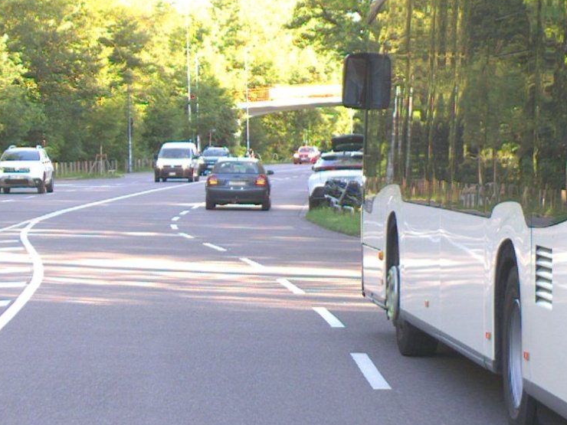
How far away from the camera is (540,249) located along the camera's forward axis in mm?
13970

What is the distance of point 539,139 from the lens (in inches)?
552

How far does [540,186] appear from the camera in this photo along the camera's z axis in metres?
14.0

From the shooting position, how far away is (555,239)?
1326 centimetres

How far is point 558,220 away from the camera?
526 inches

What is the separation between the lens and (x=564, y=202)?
1334cm
